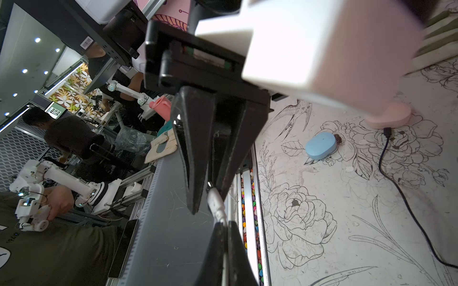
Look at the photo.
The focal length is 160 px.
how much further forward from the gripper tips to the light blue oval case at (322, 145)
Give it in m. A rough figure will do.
The light blue oval case at (322, 145): 0.22 metres.
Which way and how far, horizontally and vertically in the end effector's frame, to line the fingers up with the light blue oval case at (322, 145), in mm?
It's 192 millimetres right and 65 millimetres down in the gripper's frame.
